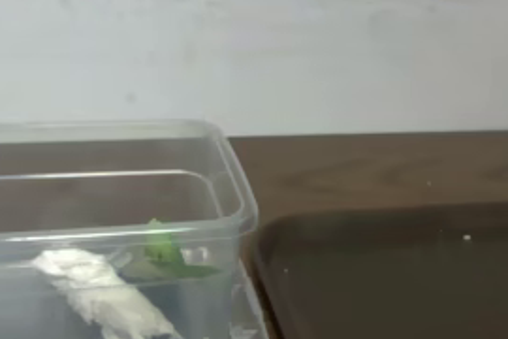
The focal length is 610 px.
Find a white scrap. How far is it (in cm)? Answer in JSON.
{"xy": [108, 302], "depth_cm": 29.0}
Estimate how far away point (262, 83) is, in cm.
59.7
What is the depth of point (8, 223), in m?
0.385
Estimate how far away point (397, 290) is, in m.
0.405
